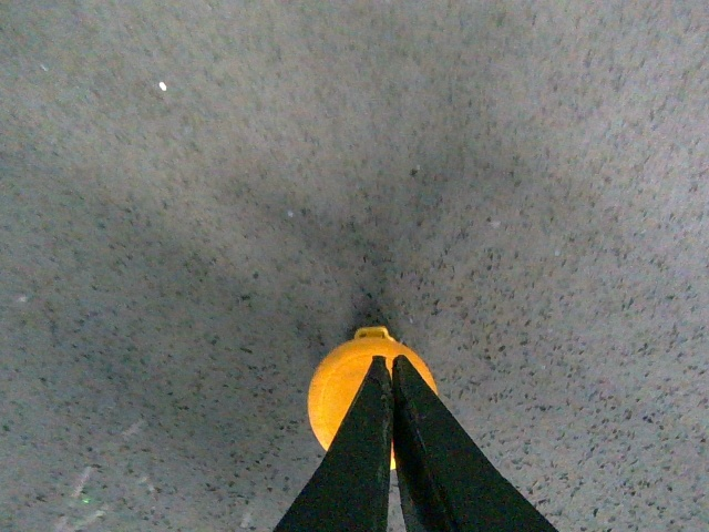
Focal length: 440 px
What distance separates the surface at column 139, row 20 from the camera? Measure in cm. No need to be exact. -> 25 centimeters.
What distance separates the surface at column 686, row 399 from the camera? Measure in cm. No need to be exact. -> 19 centimeters.
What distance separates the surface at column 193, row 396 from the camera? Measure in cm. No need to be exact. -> 21 centimeters.
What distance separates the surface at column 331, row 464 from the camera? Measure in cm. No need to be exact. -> 7 centimeters.
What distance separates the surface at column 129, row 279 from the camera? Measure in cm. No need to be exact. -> 22 centimeters.
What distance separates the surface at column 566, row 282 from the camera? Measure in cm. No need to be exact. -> 20 centimeters.
